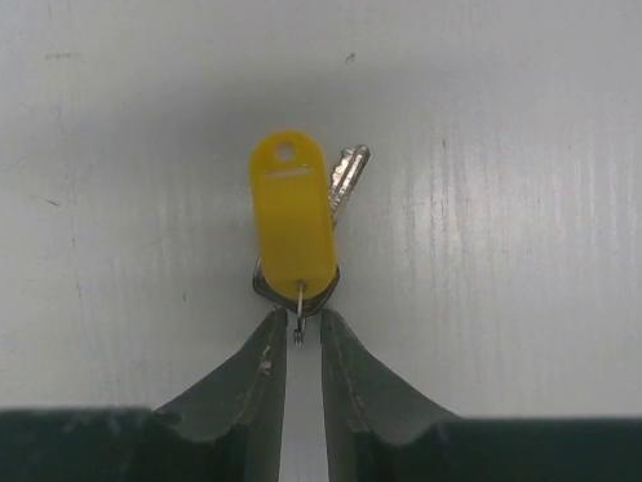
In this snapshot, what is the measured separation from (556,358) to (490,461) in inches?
5.29

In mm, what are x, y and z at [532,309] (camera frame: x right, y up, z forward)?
(62, -20, 149)

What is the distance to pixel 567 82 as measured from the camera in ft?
0.47

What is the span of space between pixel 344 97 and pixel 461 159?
3.8cm

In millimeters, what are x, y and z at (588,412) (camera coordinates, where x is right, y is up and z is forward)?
(80, -52, 150)

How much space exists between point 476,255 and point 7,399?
0.16 m

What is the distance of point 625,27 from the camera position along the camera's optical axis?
0.465 ft

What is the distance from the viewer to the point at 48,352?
0.16 metres

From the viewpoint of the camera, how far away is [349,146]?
148 millimetres

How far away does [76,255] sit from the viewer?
0.15 meters

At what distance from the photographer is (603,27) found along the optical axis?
142 millimetres

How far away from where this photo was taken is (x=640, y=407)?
0.15 metres

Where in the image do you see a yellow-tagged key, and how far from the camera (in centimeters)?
(295,212), 14.1 centimeters

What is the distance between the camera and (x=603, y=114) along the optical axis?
0.14 meters

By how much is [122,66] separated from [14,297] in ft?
0.26
